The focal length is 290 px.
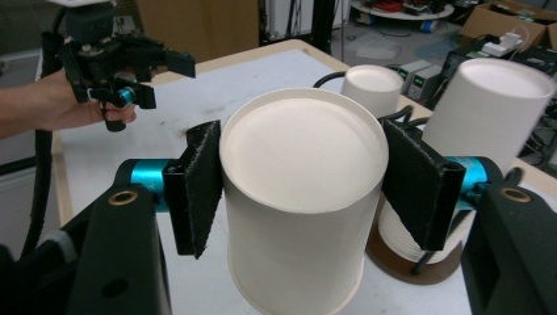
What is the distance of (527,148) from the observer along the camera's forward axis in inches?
54.46

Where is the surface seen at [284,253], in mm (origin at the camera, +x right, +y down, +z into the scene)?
(2, 31, 90)

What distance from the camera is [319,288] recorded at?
103 millimetres

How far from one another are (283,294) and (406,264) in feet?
0.722

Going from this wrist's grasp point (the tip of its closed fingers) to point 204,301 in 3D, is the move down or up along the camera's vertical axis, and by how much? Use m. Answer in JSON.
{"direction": "down", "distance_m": 0.127}

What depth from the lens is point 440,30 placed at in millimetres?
2635

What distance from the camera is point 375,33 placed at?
2.570m

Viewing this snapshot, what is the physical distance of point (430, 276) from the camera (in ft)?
0.892

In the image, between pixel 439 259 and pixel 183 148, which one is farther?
pixel 183 148

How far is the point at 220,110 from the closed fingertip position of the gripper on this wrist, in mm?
403

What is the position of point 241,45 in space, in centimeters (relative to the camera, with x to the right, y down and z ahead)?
(-25.7, -77.7, 197.8)

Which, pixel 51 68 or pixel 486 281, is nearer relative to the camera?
pixel 486 281

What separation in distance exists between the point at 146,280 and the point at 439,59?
2.606 m

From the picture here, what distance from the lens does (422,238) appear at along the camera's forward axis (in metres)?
0.081

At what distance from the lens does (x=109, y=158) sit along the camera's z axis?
1.324 ft

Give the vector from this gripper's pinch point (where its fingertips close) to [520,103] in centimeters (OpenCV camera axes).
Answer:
(13.6, -3.9, 5.6)

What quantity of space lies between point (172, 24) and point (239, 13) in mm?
427

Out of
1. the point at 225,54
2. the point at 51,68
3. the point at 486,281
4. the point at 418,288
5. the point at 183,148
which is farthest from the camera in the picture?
the point at 225,54

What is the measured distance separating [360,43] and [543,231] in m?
2.603

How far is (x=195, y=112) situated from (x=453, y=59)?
4.690 ft

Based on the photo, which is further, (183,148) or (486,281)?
(183,148)

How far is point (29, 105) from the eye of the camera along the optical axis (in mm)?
309

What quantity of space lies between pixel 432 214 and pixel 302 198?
0.034 metres

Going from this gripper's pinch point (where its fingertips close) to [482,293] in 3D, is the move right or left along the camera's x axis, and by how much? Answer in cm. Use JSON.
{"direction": "right", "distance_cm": 3.8}

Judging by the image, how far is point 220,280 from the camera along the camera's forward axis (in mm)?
279

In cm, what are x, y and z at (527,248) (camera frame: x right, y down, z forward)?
(4.5, 1.7, 5.2)

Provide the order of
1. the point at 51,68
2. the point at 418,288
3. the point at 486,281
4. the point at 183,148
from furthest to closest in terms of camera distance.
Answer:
the point at 183,148 → the point at 51,68 → the point at 418,288 → the point at 486,281
